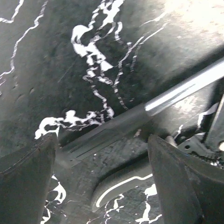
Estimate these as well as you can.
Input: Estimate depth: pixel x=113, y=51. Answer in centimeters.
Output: 12.0 cm
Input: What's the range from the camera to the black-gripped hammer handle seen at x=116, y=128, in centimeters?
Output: 13.6 cm
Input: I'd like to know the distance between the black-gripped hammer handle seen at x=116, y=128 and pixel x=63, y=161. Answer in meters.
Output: 0.051 m
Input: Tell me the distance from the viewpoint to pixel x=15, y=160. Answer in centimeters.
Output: 9.0 cm
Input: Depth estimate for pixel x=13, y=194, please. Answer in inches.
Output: 3.1 in
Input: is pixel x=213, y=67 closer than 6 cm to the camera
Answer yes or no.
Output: no
